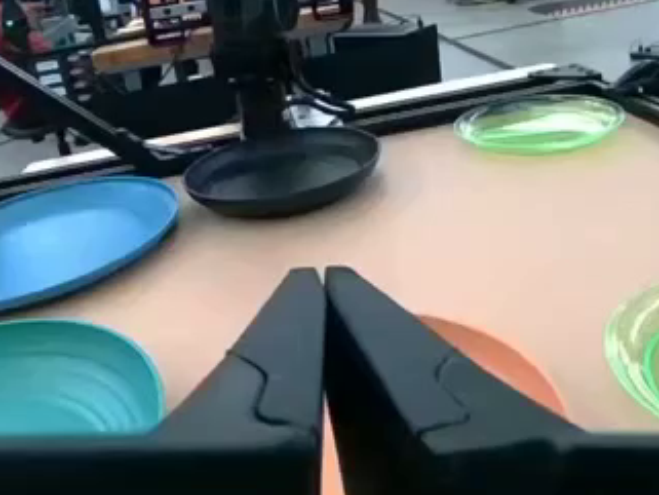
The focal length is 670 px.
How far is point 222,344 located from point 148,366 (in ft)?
0.261

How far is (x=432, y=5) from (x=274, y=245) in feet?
15.176

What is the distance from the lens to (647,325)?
0.393 meters

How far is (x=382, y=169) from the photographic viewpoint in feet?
2.150

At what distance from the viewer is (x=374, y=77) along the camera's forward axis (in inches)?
97.22

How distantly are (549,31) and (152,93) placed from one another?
2.700 metres

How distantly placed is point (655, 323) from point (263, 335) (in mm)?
365

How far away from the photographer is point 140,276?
52.3 cm

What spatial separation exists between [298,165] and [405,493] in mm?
614

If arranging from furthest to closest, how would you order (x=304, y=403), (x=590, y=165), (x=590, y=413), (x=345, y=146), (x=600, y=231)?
(x=345, y=146)
(x=590, y=165)
(x=600, y=231)
(x=590, y=413)
(x=304, y=403)

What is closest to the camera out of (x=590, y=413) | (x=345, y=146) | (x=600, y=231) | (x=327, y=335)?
(x=327, y=335)

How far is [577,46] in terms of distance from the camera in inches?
138.36

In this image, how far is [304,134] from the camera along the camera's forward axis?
709mm

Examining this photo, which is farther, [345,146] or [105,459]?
[345,146]

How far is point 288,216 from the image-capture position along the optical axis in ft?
1.921

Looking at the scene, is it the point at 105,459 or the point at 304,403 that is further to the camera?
the point at 304,403

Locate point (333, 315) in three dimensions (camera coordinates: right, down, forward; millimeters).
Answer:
(0, 9, 91)

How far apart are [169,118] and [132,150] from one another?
1.348 m

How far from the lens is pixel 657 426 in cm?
32.7

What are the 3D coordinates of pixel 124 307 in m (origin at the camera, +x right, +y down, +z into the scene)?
(-0.151, 0.044, 0.483)

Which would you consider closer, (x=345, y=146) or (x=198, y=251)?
(x=198, y=251)

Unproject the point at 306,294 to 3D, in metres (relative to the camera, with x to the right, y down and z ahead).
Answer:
(-0.003, 0.006, 0.095)

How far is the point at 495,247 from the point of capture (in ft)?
1.612
